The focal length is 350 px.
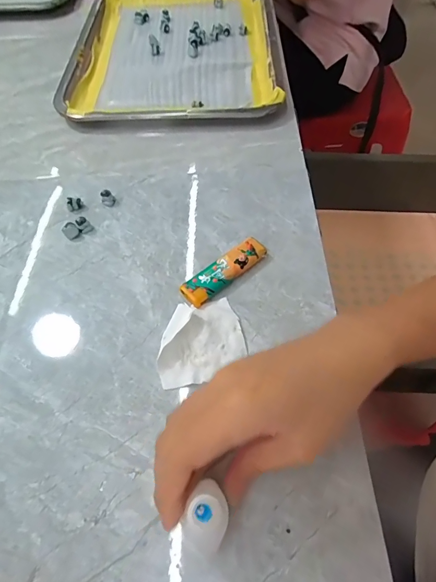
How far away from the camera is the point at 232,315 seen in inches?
10.68

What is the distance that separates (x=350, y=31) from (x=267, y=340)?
828 millimetres

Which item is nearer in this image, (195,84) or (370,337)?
(370,337)

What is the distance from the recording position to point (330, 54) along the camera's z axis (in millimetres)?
809

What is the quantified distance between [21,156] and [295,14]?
703mm

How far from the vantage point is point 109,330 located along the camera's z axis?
27.2 cm

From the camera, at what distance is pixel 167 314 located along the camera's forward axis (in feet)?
0.915

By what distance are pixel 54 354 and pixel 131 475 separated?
0.107 m

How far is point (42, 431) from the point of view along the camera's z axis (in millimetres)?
233

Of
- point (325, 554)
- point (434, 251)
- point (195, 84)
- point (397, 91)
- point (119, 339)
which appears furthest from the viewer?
point (397, 91)

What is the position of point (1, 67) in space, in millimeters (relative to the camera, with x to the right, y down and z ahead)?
(-284, -292, 507)

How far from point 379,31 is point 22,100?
778mm

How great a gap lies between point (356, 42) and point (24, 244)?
2.780 feet

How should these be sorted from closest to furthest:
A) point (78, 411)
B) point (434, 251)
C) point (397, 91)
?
point (78, 411)
point (434, 251)
point (397, 91)

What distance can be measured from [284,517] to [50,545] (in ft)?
0.441

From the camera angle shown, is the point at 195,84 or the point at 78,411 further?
the point at 195,84

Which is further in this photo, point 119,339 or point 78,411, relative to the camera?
point 119,339

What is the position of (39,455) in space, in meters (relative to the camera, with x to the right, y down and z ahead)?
(-0.113, 0.106, 0.224)

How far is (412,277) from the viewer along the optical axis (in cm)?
62.9

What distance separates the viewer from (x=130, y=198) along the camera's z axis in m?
0.356

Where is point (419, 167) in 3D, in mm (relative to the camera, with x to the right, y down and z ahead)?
(372, -225, 647)

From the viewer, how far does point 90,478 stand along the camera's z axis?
0.700 feet

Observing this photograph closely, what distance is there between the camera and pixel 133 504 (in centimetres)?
20.4
